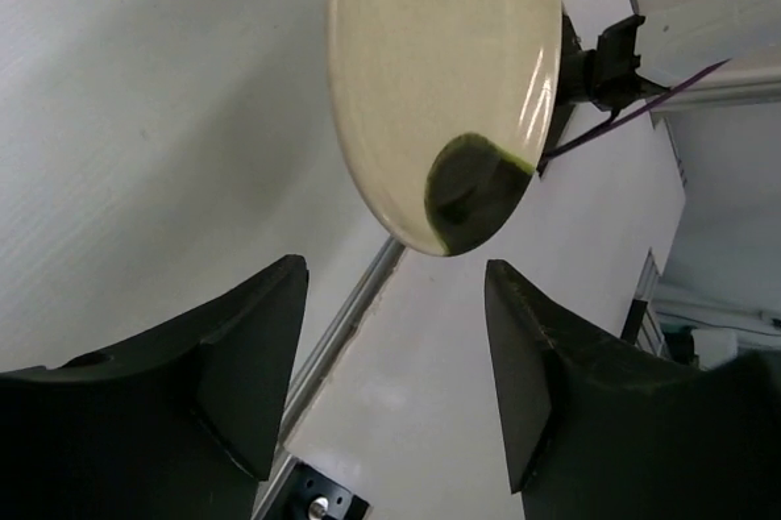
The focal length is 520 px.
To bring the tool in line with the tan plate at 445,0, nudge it right.
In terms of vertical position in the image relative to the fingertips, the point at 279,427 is further down.
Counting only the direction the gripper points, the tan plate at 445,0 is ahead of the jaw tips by 0.101 metres.
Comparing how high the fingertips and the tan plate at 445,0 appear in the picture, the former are lower.
